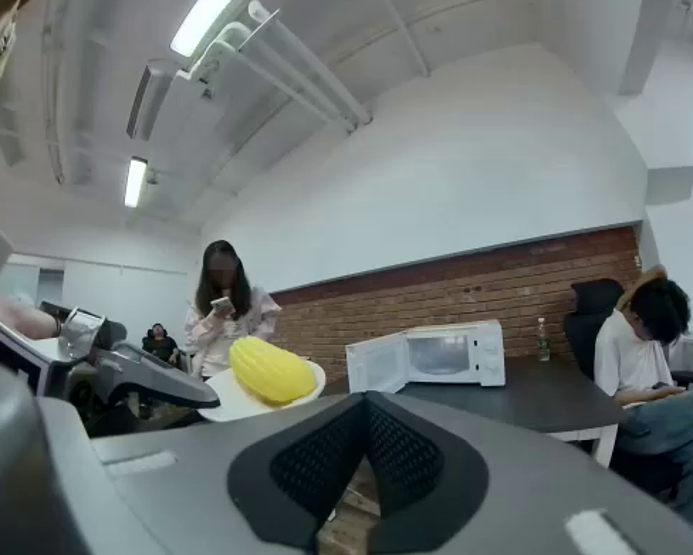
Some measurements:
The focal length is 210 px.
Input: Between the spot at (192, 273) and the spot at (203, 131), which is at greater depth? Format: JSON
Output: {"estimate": "spot at (192, 273)"}
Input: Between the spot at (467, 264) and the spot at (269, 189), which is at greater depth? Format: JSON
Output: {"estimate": "spot at (269, 189)"}
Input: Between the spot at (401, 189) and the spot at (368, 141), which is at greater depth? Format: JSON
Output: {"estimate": "spot at (368, 141)"}
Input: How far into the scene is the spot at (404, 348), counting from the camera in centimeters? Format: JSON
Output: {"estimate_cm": 92}
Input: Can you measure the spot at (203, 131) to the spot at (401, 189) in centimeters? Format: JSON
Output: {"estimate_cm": 233}
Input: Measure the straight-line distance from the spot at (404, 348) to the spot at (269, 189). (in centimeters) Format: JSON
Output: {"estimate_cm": 247}
